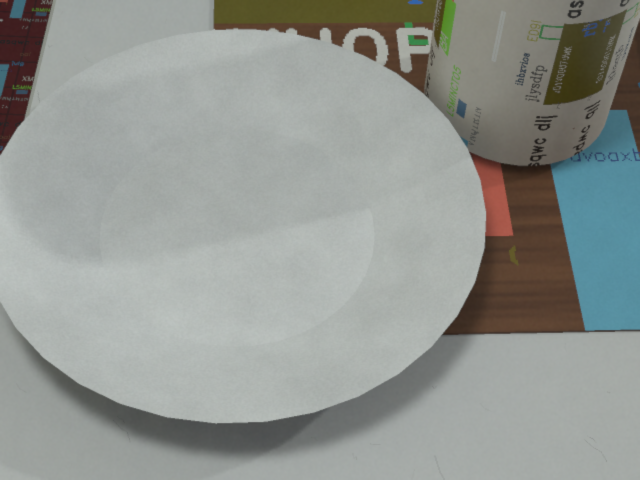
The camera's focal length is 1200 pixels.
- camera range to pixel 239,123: 466 millimeters
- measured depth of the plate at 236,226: 436 millimeters
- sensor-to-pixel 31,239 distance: 417 millimeters
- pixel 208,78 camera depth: 469 millimeters
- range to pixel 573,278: 432 millimeters
